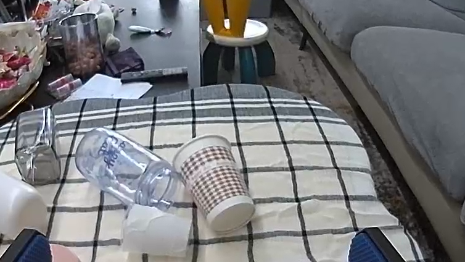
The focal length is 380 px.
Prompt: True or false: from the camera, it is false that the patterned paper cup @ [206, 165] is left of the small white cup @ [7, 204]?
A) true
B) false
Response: A

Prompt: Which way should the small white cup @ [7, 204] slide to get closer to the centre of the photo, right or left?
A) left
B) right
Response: B

